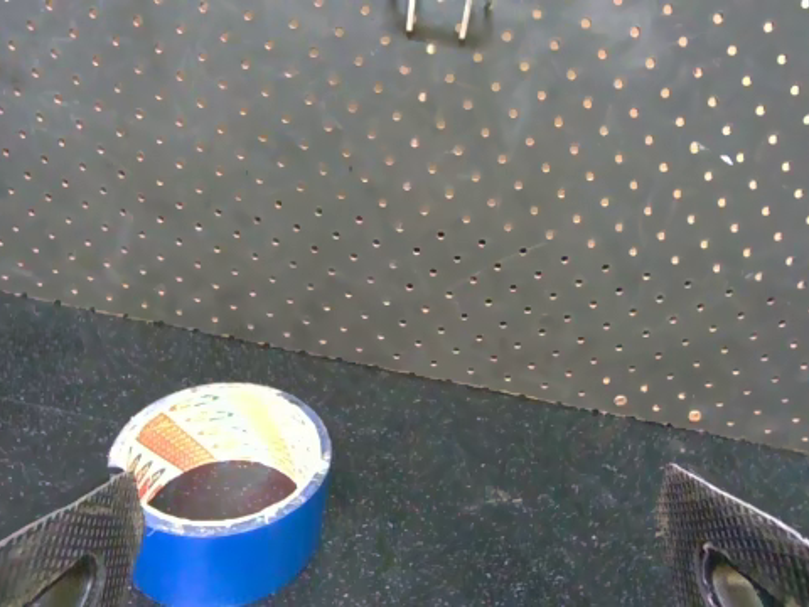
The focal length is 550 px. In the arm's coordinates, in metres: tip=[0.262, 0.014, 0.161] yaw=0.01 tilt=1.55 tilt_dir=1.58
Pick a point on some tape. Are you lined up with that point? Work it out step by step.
Tape: pixel (221, 481)
Where the gripper would land if lowered straight down: below the picture
Offset right in the picture ≈ -0.070 m
Offset up in the picture ≈ 0.130 m
Picture right, in the arm's axes = (cos(yaw), sin(yaw)) = (cos(0.01), sin(0.01)) = (1.000, 0.010)
Picture up, in the arm's axes = (-sin(yaw), cos(yaw)) = (-0.010, 1.000)
Move = offset right · picture right + offset up · picture up = -0.070 · (1.000, 0.010) + 0.130 · (-0.010, 1.000) = (-0.071, 0.129) m
Goal = tip + move = (0.262, 0.014) + (-0.071, 0.129) = (0.191, 0.143) m
Length of the move = √((-0.071)² + 0.129²) = 0.147 m
Lined up (within 0.02 m)? 0.147 ≥ 0.02, so no
